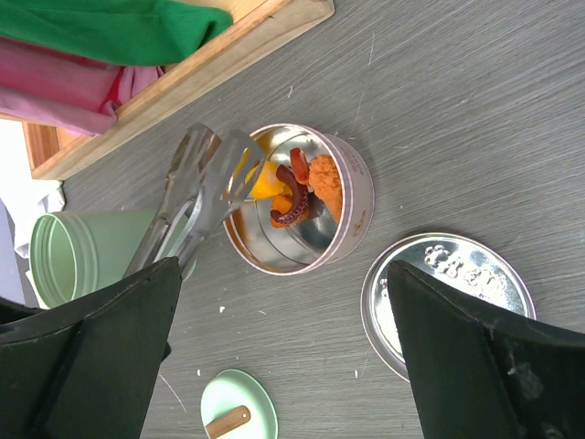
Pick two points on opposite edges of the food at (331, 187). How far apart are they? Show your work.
Actual size ≈ 2.5 cm
Endpoints: (315, 194), (341, 184)
Apparent size = √((341 − 315)² + (194 − 184)²) = 28 px
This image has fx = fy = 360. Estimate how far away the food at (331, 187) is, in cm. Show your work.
Distance = focal length × actual size / apparent size = 360 × 2.5 / 28 = 32.1 cm
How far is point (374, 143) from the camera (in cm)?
33.4
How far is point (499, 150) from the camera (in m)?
0.279
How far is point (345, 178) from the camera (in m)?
0.287
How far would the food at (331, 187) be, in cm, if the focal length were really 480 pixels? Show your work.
Distance = focal length × actual size / apparent size = 480 × 2.5 / 28 = 42.9 cm
